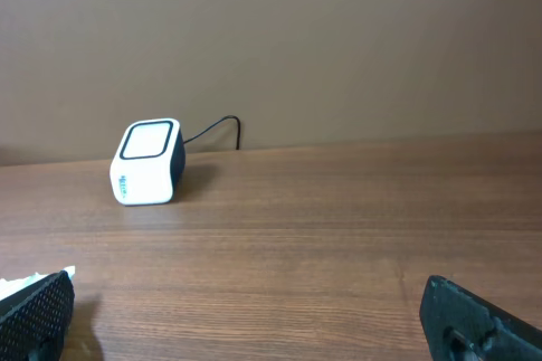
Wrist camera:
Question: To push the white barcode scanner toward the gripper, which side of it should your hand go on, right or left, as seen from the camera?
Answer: Left.

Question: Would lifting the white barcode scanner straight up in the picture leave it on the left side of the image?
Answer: Yes.

